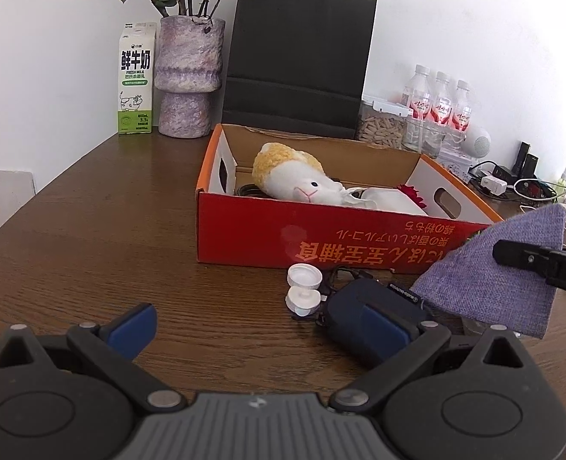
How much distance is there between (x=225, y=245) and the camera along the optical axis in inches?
10.61

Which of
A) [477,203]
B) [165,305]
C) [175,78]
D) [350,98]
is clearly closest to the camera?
[165,305]

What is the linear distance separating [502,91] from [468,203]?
56.0 cm

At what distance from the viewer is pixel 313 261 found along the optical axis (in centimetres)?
28.7

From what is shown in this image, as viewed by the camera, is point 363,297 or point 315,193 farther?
point 315,193

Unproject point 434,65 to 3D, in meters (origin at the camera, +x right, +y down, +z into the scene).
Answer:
(0.366, -0.383, 0.622)

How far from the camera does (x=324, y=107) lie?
56.6cm

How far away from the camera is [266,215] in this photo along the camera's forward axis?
0.254m

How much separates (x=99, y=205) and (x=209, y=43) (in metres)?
0.361

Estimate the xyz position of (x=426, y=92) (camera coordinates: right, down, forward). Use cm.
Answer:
(32.7, -30.6, 61.9)

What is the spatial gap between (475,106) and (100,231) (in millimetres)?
851

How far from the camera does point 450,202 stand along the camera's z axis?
402 mm

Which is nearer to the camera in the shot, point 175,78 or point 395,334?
point 395,334

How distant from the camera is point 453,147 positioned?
676 mm

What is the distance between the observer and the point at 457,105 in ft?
2.087

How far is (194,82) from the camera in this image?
1.712 feet

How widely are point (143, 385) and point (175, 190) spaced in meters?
0.361

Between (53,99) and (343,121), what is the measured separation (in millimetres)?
703

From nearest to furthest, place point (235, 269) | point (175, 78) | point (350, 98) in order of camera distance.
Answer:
1. point (235, 269)
2. point (175, 78)
3. point (350, 98)

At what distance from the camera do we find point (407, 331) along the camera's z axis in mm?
101

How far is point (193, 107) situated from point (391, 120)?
1.273 feet

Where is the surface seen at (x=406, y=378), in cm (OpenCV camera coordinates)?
(3.1, 3.6, 6.8)

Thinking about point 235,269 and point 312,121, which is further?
point 312,121
